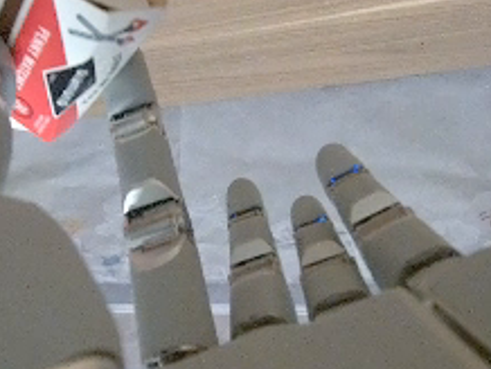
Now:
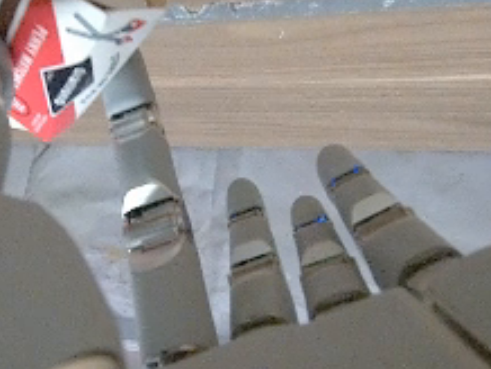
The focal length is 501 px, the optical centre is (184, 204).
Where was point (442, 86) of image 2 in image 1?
[346, 22]
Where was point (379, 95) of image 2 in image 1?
[292, 38]
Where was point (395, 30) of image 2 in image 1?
out of view
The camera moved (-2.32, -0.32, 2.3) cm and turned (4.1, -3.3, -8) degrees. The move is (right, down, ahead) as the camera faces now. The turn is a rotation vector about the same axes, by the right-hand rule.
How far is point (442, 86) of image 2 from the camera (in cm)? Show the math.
Same point in image 1: (346, 22)
Lens distortion: small, but non-square pixels can throw off triangulation
Estimated depth ≈ 34.1 cm
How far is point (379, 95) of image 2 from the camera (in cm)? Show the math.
Same point in image 1: (292, 38)
Lens distortion: small, but non-square pixels can throw off triangulation
Estimated depth ≈ 36.6 cm
